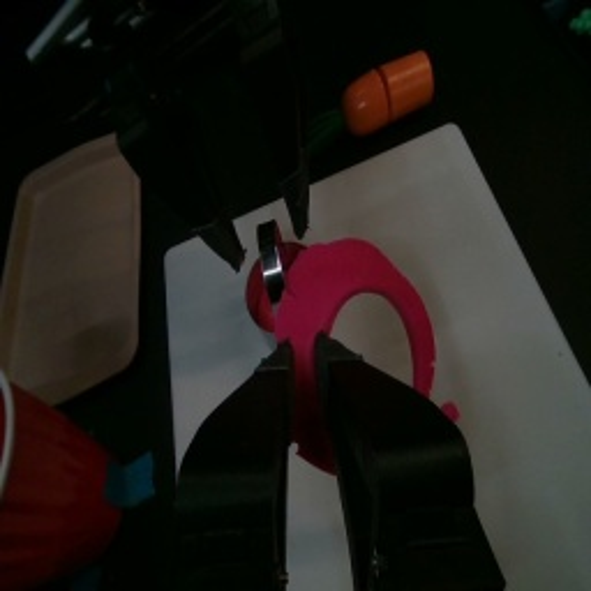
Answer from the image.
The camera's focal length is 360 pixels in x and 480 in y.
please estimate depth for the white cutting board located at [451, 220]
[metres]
approx. 0.29 m
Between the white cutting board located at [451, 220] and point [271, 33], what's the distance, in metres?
approx. 0.20 m
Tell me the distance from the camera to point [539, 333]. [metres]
approx. 0.25 m
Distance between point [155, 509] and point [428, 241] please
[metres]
approx. 0.26 m
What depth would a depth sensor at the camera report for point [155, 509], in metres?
approx. 0.27 m
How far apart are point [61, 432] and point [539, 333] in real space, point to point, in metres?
approx. 0.32 m
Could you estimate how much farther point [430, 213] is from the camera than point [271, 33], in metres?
approx. 0.15 m
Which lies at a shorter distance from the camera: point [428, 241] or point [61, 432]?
point [61, 432]
